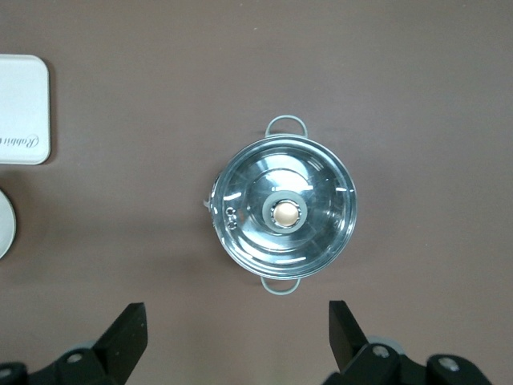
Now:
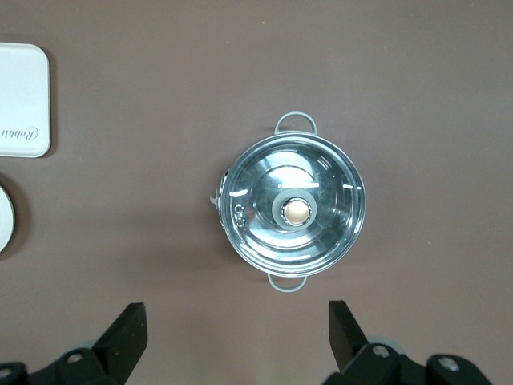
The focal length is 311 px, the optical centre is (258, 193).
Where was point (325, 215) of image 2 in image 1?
[319, 217]
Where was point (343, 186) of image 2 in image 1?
[336, 188]
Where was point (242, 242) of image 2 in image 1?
[234, 245]
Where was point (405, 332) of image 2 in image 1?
[404, 335]
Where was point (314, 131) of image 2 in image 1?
[305, 134]
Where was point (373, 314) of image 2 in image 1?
[371, 316]
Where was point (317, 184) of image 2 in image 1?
[311, 187]
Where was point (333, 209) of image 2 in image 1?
[327, 212]
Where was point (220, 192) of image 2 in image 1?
[212, 195]
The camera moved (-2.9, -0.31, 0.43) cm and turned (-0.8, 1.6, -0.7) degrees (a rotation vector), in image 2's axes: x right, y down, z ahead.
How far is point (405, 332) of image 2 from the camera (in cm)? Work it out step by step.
Same point in image 1: (404, 335)
Lens distortion: small
With the camera's turn undone = (404, 335) rotated by (0.8, -1.6, 0.7) degrees = (391, 330)
Disparity in x = 391 − 405 = -14 px
Pixels from centre = 391 − 258 = 133 px
Depth = (focal length × move right − pixels from centre × move ahead) / disparity = (311 × (-2.9) − 133 × 0.43) / (-14) = (-901.9 − 57.19) / (-14) = -959.09 / (-14) = 68.5 cm
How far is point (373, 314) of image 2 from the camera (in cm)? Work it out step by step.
Same point in image 1: (371, 316)
Lens distortion: small
With the camera's turn undone = (371, 316) rotated by (0.8, -1.6, 0.7) degrees = (359, 311)
Disparity in x = 359 − 373 = -14 px
Pixels from centre = 359 − 258 = 101 px
Depth = (focal length × move right − pixels from centre × move ahead) / disparity = (311 × (-2.9) − 101 × 0.43) / (-14) = (-901.9 − 43.43) / (-14) = -945.33 / (-14) = 67.5 cm
